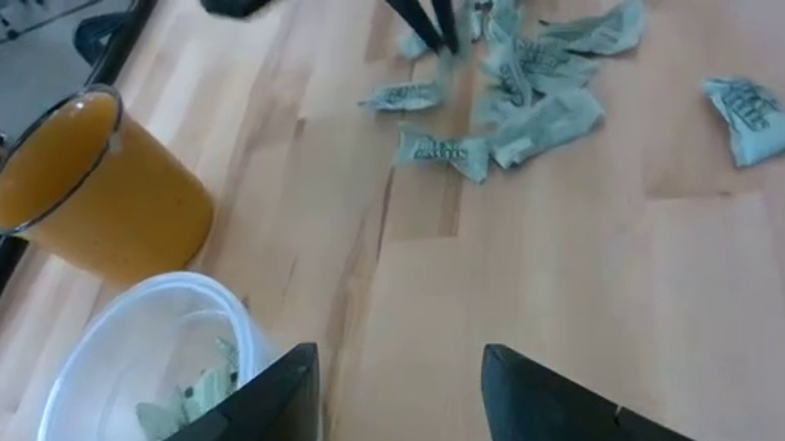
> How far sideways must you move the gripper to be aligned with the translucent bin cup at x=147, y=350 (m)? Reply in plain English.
The left/right gap between the gripper fingers and the translucent bin cup at x=147, y=350 measures 0.109 m to the left.
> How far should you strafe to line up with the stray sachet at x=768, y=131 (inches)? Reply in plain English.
The lateral offset of the stray sachet at x=768, y=131 from the gripper fingertips is 6.5 in to the right.
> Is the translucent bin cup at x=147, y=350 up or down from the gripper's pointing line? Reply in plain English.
To aim directly at the translucent bin cup at x=147, y=350, the end effector must shift, in its own frame, down.
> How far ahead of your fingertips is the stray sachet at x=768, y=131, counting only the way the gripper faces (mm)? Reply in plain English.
The forward offset of the stray sachet at x=768, y=131 from the gripper's fingertips along the gripper's axis is 121 mm.
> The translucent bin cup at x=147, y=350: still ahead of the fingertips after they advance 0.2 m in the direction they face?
no
